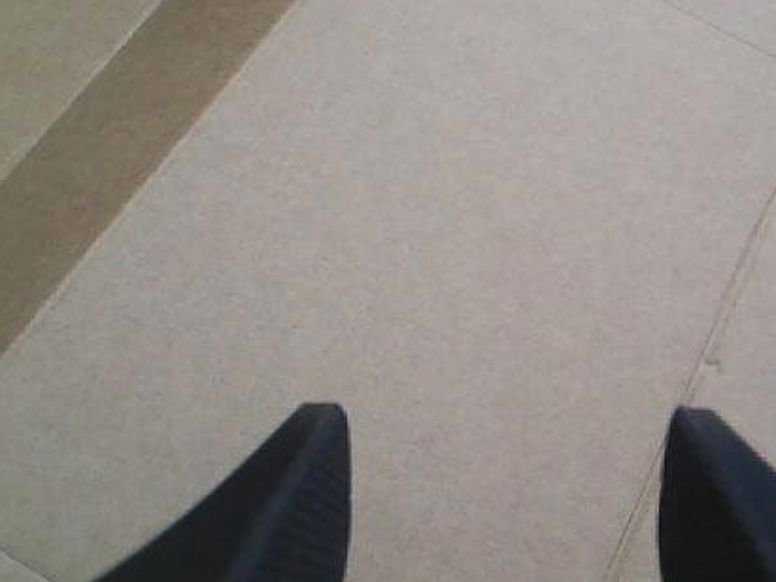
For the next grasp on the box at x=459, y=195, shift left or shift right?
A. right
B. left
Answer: B
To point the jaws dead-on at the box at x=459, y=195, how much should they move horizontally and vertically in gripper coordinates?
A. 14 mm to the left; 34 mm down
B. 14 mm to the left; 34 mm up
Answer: A
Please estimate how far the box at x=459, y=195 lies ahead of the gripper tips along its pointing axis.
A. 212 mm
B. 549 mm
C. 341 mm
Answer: A
